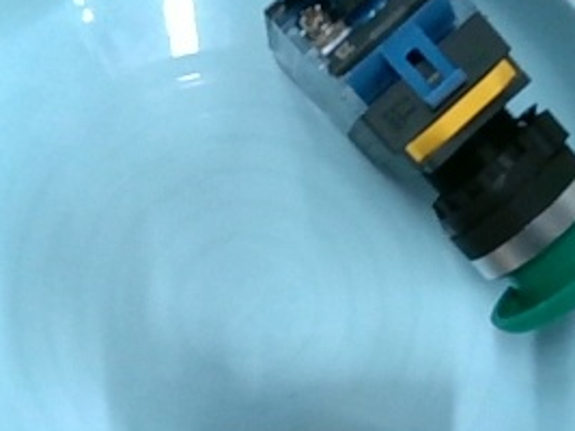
**Distance, the spot at pixel [85, 266] to the green-capped switch located at [453, 136] (meters)? Return JSON.**
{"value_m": 0.086}

**As seen in the photo, which lies farther from the camera: the spot at pixel [268, 177] or the green-capped switch located at [453, 136]? Return JSON.**
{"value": "spot at pixel [268, 177]"}

**Tell me the distance from the viewpoint to the spot at pixel [494, 404]. In meters, please. Return JSON.**
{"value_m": 0.181}

**Tell me if the spot at pixel [85, 266] is beyond 0.08 m from the camera. Return JSON.**
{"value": true}

**What depth would a depth sensor at the camera report for the spot at pixel [481, 332] (meters)? Return JSON.**
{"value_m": 0.181}

**How far does the spot at pixel [16, 332] lie from the point of view of this shot (meters)? Return JSON.**
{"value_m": 0.185}

